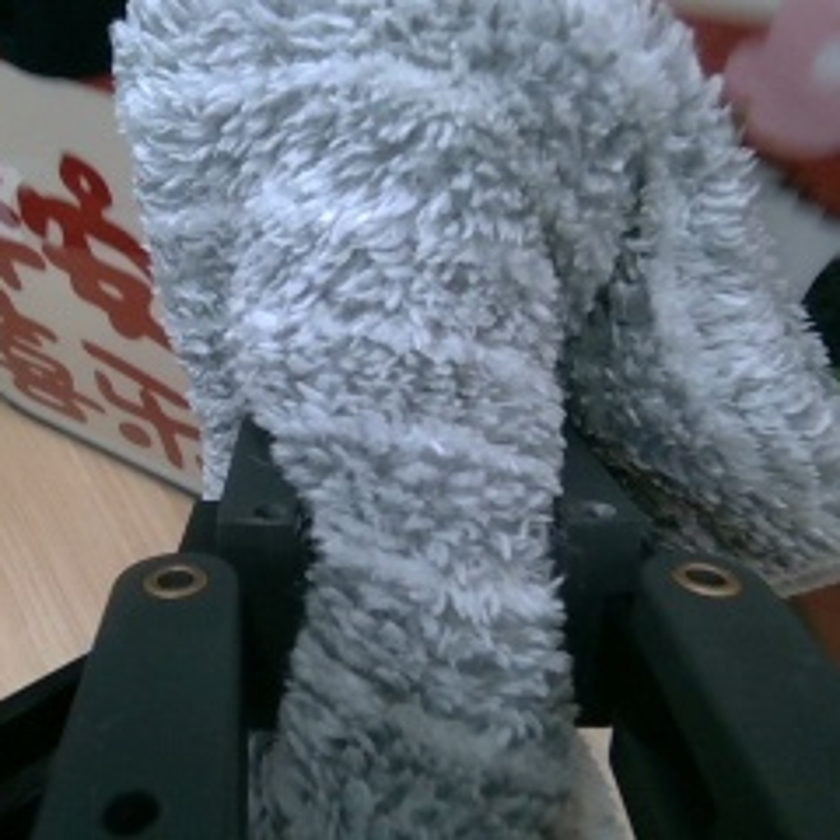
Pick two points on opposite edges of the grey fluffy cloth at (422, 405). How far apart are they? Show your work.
Real size ≈ 7.3 cm
Endpoints: (204, 446), (809, 333)
Size in pixels = √((809 - 204)² + (446 - 333)²) = 615 px
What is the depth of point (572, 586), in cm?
7.6
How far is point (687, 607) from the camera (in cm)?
6.8
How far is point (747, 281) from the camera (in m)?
0.082
